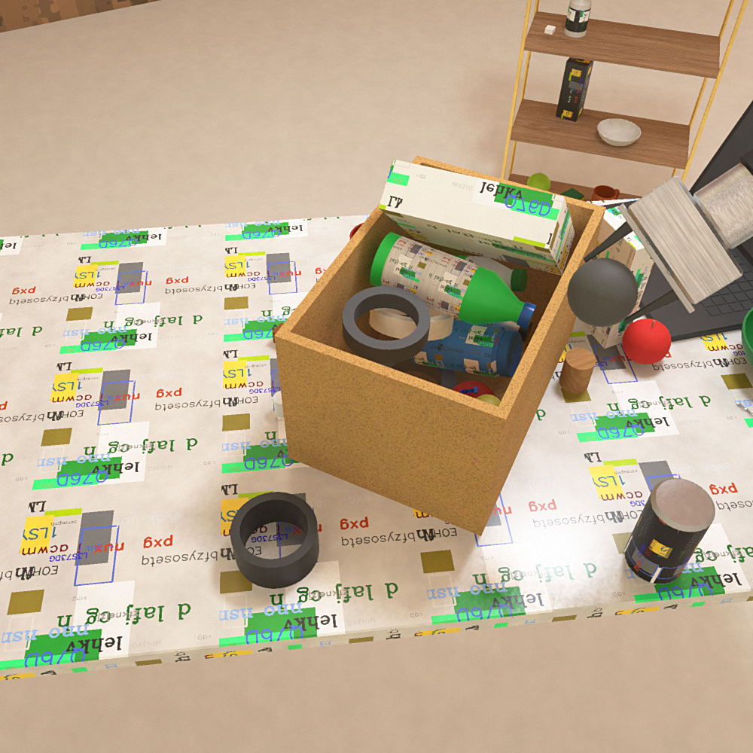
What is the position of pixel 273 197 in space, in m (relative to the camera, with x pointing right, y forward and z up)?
(-0.357, 2.790, 0.621)

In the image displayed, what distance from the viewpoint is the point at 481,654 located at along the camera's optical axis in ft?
5.633

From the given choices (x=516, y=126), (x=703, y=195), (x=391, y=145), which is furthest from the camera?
(x=391, y=145)

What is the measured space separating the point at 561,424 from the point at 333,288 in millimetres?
361

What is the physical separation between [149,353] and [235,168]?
6.295 feet

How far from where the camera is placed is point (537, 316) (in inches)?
46.11

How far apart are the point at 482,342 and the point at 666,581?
1.150 ft

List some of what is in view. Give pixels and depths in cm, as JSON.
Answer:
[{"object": "can", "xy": [669, 530], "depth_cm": 82.9}]

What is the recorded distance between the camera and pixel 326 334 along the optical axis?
0.962 meters

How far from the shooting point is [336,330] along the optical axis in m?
0.989

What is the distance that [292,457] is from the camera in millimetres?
1015

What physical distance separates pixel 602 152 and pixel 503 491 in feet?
5.840

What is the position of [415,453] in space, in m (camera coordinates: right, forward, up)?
(0.043, 0.890, -0.085)

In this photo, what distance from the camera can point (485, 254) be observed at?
1.051m

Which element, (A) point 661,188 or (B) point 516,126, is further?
(B) point 516,126

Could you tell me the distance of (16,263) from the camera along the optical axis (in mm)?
1261

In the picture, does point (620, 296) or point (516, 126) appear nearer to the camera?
point (620, 296)

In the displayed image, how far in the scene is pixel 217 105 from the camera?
319.0cm
